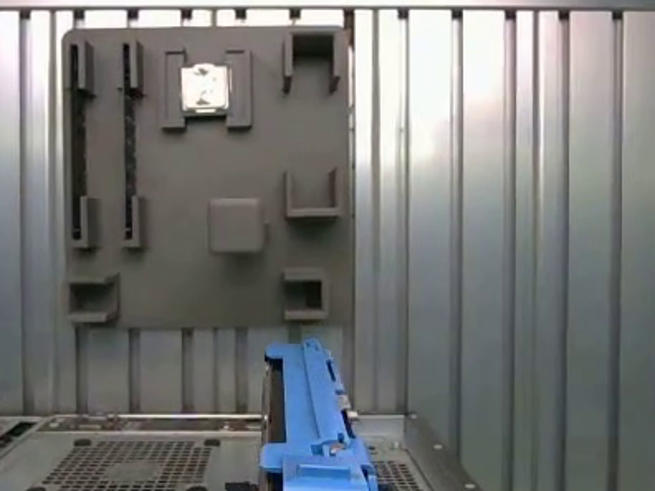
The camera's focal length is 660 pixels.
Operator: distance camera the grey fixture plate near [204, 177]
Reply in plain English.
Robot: The camera sees the grey fixture plate near [204, 177] at a depth of 18.5 inches.
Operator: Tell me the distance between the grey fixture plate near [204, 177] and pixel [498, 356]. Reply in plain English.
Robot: A straight line from the grey fixture plate near [204, 177] to pixel [498, 356] would be 10.1 inches long.
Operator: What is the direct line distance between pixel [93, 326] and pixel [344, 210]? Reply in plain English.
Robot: A string stretched from pixel [93, 326] to pixel [344, 210] would measure 8.0 inches.
